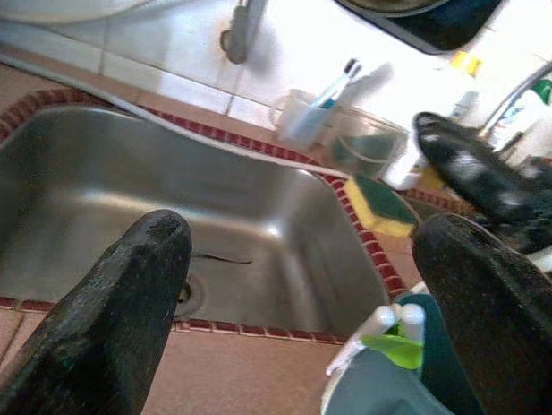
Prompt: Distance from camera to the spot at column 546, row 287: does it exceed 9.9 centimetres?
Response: no

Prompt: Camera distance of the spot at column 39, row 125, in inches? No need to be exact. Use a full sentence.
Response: The distance between the lens and the spot at column 39, row 125 is 16 inches.

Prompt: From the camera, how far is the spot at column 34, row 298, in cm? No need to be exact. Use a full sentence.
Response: The distance from the camera to the spot at column 34, row 298 is 38 centimetres.

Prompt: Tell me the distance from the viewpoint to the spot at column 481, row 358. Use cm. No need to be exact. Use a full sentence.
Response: The spot at column 481, row 358 sits 7 centimetres from the camera.

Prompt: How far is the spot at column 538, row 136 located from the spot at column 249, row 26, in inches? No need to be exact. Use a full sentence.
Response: A straight line from the spot at column 538, row 136 to the spot at column 249, row 26 would be 24 inches long.

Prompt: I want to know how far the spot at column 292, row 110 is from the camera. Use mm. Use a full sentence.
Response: From where the picture was taken, the spot at column 292, row 110 is about 546 millimetres away.

